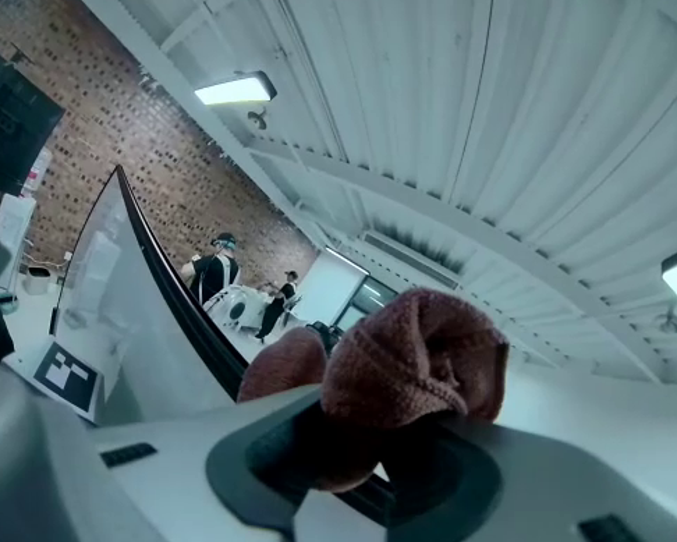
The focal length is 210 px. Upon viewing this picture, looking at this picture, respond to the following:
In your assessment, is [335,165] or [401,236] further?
[401,236]

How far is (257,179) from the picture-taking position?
3.030 meters

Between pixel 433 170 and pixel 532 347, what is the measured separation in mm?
2973

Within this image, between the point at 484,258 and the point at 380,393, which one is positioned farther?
the point at 484,258

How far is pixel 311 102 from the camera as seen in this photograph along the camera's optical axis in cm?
142.4

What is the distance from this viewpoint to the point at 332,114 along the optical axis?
1441mm

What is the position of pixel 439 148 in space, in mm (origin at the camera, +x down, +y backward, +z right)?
(-769, -1130, 606)

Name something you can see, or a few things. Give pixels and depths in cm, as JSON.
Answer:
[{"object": "bunched reddish-brown knitted cloth", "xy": [411, 354], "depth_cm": 6.4}]

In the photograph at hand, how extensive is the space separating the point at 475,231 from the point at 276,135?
233.8 cm

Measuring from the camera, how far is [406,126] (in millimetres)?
1142

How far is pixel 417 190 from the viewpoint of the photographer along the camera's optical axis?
1.634 m

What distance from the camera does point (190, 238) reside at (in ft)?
8.667

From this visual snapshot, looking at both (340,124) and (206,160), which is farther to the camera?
(206,160)

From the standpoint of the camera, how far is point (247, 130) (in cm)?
248.4

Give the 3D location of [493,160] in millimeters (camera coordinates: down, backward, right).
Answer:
(-626, -927, 839)

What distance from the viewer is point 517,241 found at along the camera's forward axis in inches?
49.86

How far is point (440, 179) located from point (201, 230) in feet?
9.798

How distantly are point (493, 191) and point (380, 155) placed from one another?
0.885 metres
